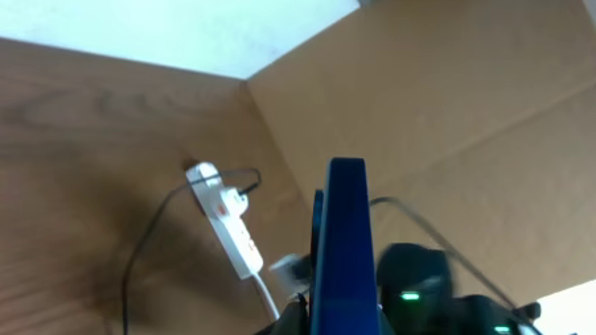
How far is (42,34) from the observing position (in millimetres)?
583

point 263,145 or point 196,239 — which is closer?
point 196,239

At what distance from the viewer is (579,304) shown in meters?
3.071

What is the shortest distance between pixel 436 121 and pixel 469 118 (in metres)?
0.075

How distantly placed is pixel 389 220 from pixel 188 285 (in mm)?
591

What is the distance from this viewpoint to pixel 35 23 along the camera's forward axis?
21.86 inches

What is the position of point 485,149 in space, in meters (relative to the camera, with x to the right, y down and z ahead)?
(0.432, -0.041, 0.952)

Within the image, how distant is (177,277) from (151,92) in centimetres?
33.6

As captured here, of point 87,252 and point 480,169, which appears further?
point 480,169

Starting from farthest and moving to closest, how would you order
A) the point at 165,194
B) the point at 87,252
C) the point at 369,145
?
the point at 369,145 → the point at 165,194 → the point at 87,252

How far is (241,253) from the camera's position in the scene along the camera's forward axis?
2.378 feet

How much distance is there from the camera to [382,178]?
1055 mm

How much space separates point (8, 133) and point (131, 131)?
0.190 meters

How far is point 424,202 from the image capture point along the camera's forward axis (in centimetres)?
102.7

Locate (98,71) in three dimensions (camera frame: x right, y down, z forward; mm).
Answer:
(-297, -143, 673)

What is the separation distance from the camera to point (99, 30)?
2.084 ft

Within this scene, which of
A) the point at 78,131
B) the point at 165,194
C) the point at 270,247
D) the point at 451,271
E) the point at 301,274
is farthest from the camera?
the point at 270,247

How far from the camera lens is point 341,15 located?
1.008 m

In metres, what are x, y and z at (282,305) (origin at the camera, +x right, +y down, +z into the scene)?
(-0.028, 0.259, 0.805)

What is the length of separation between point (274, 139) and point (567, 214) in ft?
2.394

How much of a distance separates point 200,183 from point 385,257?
434mm

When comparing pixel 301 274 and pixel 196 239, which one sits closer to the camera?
pixel 301 274

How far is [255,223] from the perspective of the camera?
86.4 centimetres
